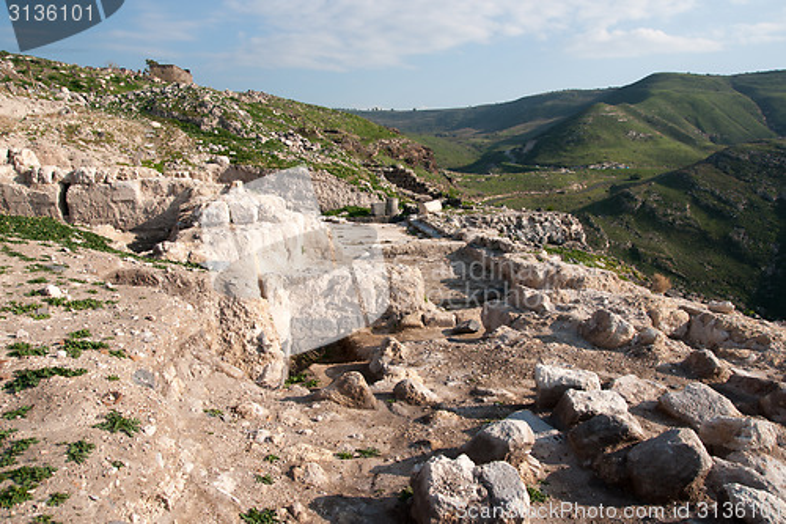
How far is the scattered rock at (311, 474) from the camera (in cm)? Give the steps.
Edge pixels: (289, 474), (327, 474)
Real size ≈ 31.5 cm
Size in pixels = 327 - 289 = 38 px
Focal length ≈ 470 px
Depth = focal length · real size / size in pixels = 470 · 31.5 / 38 = 389.6 cm
